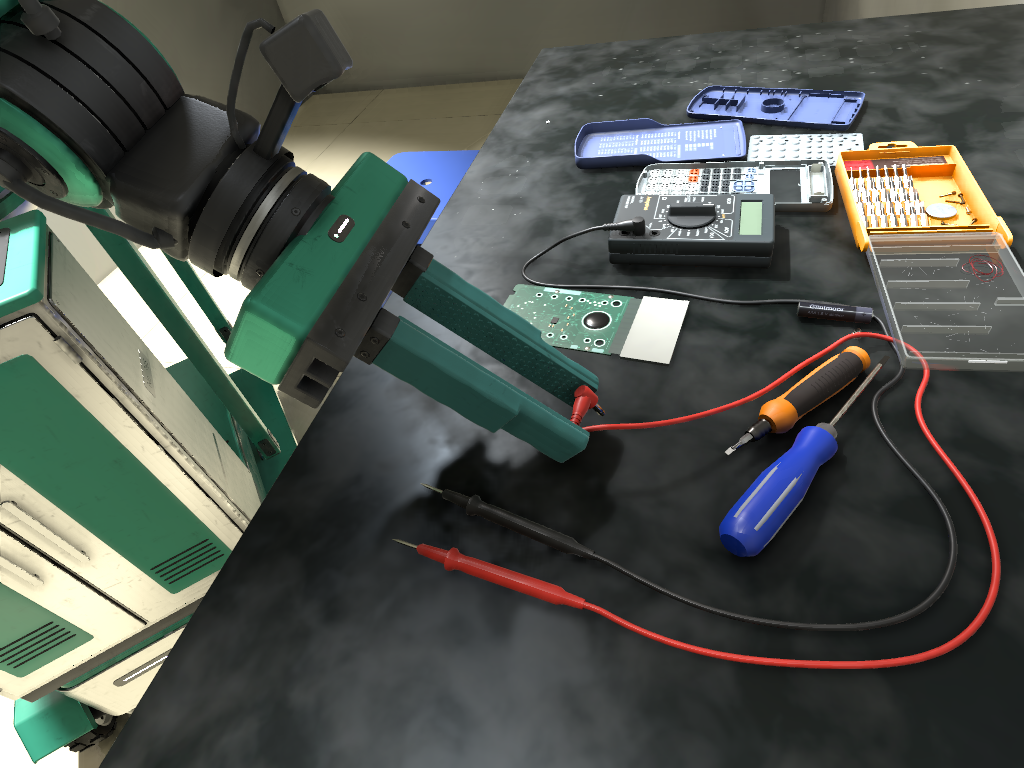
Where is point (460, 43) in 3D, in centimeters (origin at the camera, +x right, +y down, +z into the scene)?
(-24.3, -160.9, 283.5)

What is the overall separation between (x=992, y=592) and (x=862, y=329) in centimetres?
17.8

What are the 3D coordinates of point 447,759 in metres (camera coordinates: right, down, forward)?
(-0.028, 0.161, 0.257)

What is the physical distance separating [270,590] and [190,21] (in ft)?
9.55

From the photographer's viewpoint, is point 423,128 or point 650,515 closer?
point 650,515

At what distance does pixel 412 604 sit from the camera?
308 millimetres

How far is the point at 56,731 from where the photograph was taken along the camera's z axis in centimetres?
94.1

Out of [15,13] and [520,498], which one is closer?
[15,13]

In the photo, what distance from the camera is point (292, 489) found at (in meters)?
0.37

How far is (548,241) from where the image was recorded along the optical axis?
1.701 feet

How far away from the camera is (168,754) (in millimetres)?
277

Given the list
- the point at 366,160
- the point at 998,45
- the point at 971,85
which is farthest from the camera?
the point at 998,45

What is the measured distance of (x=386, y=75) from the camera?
304.3 centimetres

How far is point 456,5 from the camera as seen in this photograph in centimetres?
271.9

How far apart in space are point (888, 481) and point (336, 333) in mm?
285

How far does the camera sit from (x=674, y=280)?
454mm

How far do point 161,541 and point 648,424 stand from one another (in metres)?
0.75

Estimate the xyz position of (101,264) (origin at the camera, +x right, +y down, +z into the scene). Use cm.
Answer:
(-148.7, -43.3, 217.3)

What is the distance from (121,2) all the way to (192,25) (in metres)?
0.33

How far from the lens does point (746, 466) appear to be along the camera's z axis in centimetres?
33.2

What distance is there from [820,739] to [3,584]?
891mm

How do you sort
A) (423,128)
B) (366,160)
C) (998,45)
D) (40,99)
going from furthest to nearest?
(423,128) → (998,45) → (366,160) → (40,99)
